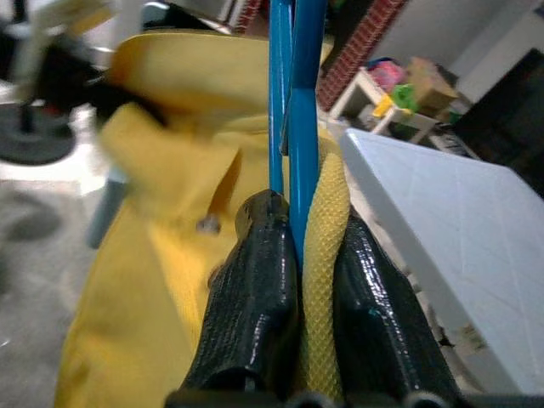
Can you estimate how far pixel 269,190 is from pixel 95,71? Reply in plain English. Answer: The real-world distance between pixel 95,71 and pixel 269,190 is approximately 237 mm.
What's the z-distance of pixel 467,327 from the camera? Reply in plain English. Answer: Pixel 467,327 sits 435 mm from the camera.
Say the depth of pixel 513,317. Reply in plain English. Answer: Pixel 513,317 sits 481 mm from the camera.
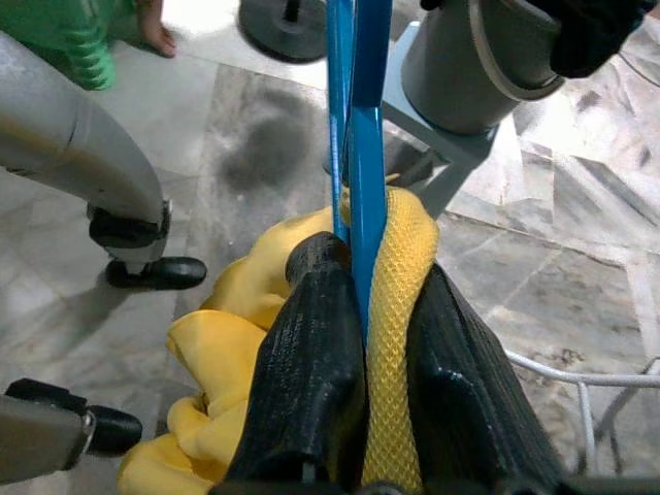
Can you estimate how far pixel 83,31 is from pixel 97,323? Reply in plain English. Answer: The real-world distance between pixel 97,323 and pixel 83,31 is approximately 592 mm.
What's the z-distance of pixel 145,390 from the camera? Reply in plain English. Answer: Pixel 145,390 sits 752 mm from the camera.
Say the depth of pixel 564,252. Reply in plain English. Answer: Pixel 564,252 sits 1090 mm from the camera.
